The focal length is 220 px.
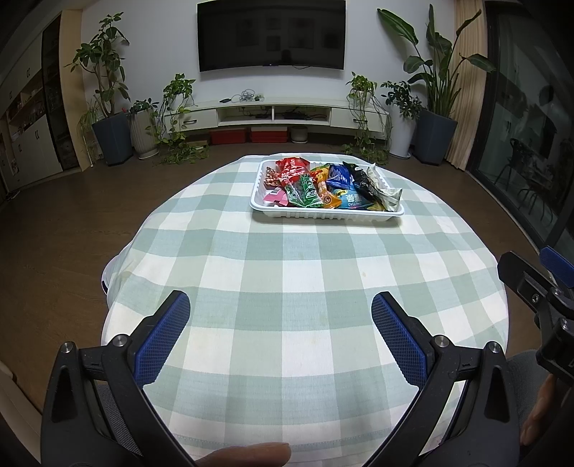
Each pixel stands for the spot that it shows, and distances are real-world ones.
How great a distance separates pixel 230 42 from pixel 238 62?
221 millimetres

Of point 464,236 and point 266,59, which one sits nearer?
point 464,236

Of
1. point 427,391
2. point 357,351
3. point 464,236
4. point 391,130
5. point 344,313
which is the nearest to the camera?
point 427,391

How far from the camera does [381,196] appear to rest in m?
0.365

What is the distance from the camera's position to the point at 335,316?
0.773 ft

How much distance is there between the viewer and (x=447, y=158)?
6.127 feet

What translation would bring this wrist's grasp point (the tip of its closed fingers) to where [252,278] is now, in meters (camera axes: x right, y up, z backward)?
(-0.035, -0.027, -0.144)

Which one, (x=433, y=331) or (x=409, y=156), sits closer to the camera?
(x=433, y=331)

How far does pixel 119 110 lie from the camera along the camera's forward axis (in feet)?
5.041

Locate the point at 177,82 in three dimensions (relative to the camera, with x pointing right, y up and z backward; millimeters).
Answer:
(-901, 1294, -1469)

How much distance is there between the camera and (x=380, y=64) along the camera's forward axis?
4.885 feet

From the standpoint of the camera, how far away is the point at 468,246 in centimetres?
31.2

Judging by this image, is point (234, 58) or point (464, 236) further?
point (234, 58)

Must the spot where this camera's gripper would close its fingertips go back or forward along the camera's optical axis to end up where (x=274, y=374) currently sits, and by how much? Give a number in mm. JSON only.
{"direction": "forward", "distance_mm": 54}

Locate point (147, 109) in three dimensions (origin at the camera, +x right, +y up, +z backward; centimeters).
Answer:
(-120.0, 108.6, -151.5)

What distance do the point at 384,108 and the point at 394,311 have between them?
6.956ft

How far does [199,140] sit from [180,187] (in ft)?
2.387

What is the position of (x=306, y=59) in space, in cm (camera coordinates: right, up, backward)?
(23.4, 150.9, -153.3)

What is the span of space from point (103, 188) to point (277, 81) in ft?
5.986

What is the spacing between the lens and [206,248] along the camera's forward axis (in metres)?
0.312

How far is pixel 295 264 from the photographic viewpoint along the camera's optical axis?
11.59 inches

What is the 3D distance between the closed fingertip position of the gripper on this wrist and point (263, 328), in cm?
12.0

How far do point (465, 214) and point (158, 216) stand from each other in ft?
5.944

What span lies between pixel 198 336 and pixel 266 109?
6.542 ft

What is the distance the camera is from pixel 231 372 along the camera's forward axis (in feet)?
0.603

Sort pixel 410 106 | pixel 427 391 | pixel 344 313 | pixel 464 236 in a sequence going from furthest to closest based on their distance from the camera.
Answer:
pixel 410 106 → pixel 464 236 → pixel 344 313 → pixel 427 391

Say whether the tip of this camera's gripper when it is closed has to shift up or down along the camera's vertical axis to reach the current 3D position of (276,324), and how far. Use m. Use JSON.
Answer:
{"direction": "down", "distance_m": 0.069}
